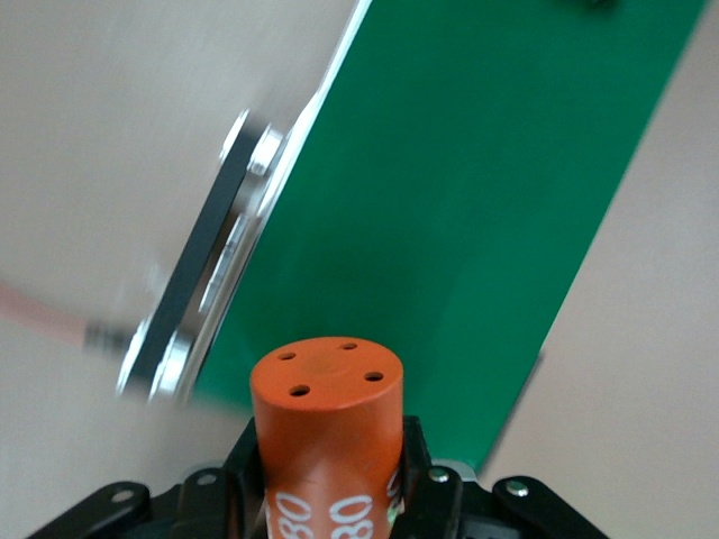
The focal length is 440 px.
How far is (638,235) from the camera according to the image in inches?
12.47

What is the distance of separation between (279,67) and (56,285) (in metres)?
0.16

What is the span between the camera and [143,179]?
0.22m

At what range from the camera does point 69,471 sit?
0.775 feet

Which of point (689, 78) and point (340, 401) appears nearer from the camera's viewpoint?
point (340, 401)

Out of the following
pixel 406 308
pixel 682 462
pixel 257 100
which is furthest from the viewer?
pixel 682 462

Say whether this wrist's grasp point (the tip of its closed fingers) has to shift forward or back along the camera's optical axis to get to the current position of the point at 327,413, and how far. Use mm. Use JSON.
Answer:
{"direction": "back", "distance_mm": 53}

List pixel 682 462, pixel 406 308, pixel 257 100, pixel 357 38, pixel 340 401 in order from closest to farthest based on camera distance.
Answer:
pixel 340 401, pixel 357 38, pixel 406 308, pixel 257 100, pixel 682 462

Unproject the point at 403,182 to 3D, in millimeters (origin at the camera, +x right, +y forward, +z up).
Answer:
(18, 188, 40)

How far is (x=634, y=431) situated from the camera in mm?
348

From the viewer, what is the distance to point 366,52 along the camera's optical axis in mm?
175

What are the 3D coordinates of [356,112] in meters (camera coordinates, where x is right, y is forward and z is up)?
(-0.003, 0.178, 0.066)

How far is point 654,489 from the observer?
36.6 cm

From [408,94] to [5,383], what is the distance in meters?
0.24

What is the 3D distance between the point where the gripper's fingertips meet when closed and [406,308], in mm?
65

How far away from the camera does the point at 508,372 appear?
0.712 ft

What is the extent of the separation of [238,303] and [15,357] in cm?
13.6

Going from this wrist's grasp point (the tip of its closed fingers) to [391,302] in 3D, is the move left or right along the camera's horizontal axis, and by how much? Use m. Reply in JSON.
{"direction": "right", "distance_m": 0.023}

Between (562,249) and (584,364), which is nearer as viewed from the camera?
(562,249)

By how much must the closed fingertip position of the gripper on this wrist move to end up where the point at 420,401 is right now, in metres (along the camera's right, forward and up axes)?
(0.038, 0.045, 0.001)

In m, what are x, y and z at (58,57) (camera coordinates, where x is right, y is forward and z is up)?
(-0.142, 0.202, 0.102)

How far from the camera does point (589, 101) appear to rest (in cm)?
20.3

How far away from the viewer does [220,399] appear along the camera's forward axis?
0.18 meters

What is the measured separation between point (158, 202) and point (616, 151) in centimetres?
23.1

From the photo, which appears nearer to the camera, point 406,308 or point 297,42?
point 406,308

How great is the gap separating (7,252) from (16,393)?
7.3 centimetres

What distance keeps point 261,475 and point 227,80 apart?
0.19 metres
